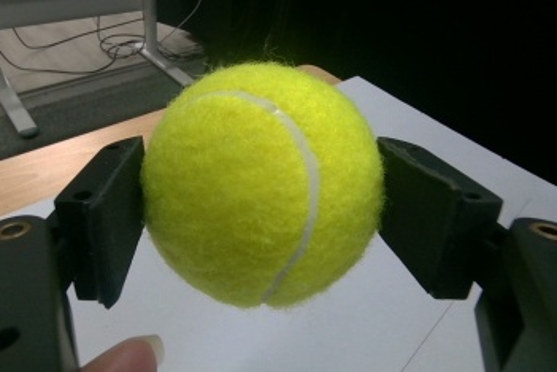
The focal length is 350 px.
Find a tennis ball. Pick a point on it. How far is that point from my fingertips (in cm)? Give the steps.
Where the fingertips would meet: pixel (251, 175), depth: about 10.8 cm
Tennis ball: pixel (262, 174), depth: about 8.1 cm
Ahead = object depth - fingertip depth = 8.1 - 10.8 = -2.7 cm
Right of the fingertips: about 0.1 cm
Down from the fingertips: about 0.1 cm
Straight-line distance = sqrt(ahead^2 + right^2 + down^2) = sqrt((-2.7)^2 + 0.1^2 + 0.1^2) = 2.7 cm
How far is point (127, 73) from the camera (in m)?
1.869
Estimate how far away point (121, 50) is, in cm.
204.2
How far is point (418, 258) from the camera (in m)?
0.089
